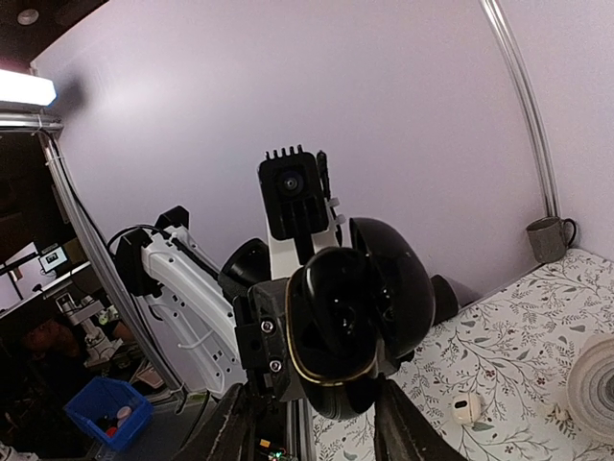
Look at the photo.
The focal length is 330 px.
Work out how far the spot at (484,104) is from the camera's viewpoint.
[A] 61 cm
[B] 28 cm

[A] 61 cm

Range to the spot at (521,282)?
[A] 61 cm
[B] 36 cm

[A] 61 cm

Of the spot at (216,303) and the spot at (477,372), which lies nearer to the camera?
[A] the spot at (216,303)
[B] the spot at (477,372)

[A] the spot at (216,303)

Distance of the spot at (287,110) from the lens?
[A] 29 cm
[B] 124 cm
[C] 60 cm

[C] 60 cm

